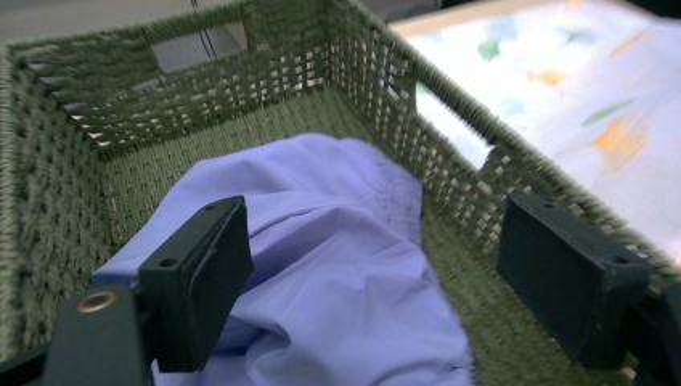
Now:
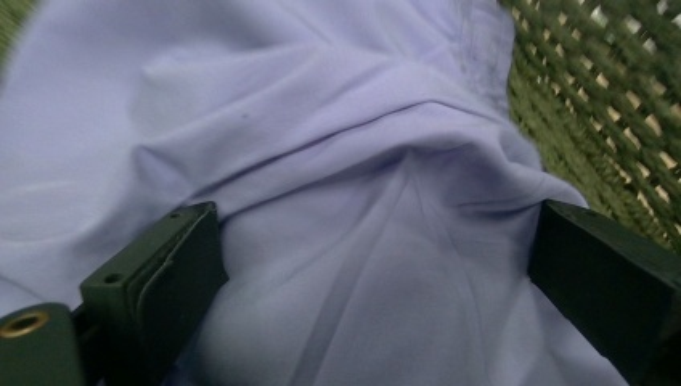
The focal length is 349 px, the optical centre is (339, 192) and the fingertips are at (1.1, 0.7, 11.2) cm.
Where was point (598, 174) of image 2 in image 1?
[484, 270]
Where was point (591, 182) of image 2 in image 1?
[480, 275]
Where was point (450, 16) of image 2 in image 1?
[380, 182]
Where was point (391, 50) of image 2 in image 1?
[340, 195]
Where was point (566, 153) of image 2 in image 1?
[463, 257]
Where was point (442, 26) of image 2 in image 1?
[375, 186]
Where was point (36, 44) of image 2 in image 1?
[173, 192]
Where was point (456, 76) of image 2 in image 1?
[379, 209]
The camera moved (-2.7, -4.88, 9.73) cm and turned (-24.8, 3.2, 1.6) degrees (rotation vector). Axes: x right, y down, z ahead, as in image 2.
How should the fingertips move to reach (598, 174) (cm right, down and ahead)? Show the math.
Match in image 1: (484, 270)
Lens distortion: small
Corrected for the turn = (484, 270) rotated by (24.8, -3.2, -1.6) degrees = (461, 113)
Disparity in x = 461 − 598 = -137 px
Pixels from centre = 461 − 339 = 122 px
Depth = (focal length × move right − pixels from centre × move ahead) / disparity = (349 × (-2.7) − 122 × 9.73) / (-137) = (-942.3 − 1187.06) / (-137) = -2129.36 / (-137) = 15.5 cm
Right of the camera ≈ 11.7 cm
Down from the camera ≈ -0.8 cm
Offset = (right, down, depth) − fingertips = (11.7, -0.8, 15.5) − (1.1, 0.7, 11.2) = (10.6, -1.5, 4.3) cm
Would the fingertips close on that exact spot? no
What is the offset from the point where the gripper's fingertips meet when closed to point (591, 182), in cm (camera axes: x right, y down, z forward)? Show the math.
Match in image 1: (480, 275)
Lens distortion: small
Corrected for the turn = (480, 275) rotated by (24.8, -3.2, -1.6) degrees = (457, 118)
Disparity in x = 457 − 591 = -134 px
Pixels from centre = 457 − 339 = 118 px
Depth = (focal length × move right − pixels from centre × move ahead) / disparity = (349 × (-2.7) − 118 × 9.73) / (-134) = (-942.3 − 1148.14) / (-134) = -2090.44 / (-134) = 15.6 cm
Right of the camera = (x − centre x) × depth / focal length = (591 − 339) × 15.6 / 349 = 11.3 cm
Down from the camera = (y − centre y) × depth / focal length = (182 − 192) × 15.6 / 349 = -0.4 cm
Offset = (right, down, depth) − fingertips = (11.3, -0.4, 15.6) − (1.1, 0.7, 11.2) = (10.2, -1.1, 4.4) cm
Would the fingertips close on that exact spot? no
